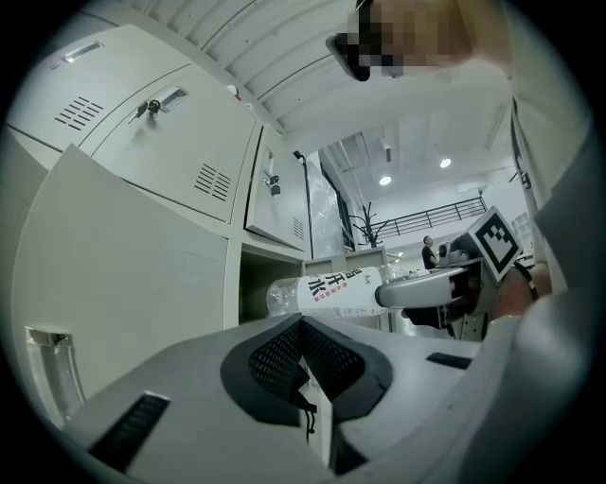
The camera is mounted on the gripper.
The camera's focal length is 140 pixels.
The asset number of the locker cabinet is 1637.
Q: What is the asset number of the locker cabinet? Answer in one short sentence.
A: The locker cabinet's asset number is 1637.
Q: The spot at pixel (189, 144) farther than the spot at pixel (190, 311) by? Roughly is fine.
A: roughly 0.05 m
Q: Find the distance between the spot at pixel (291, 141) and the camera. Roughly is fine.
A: roughly 1.30 m
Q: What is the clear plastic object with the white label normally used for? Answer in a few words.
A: Holding a drink
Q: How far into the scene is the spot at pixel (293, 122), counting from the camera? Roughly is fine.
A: roughly 1.23 m
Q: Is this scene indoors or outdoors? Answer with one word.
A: Indoors
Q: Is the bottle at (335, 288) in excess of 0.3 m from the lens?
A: no
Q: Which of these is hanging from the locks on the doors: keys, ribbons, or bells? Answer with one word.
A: Keys
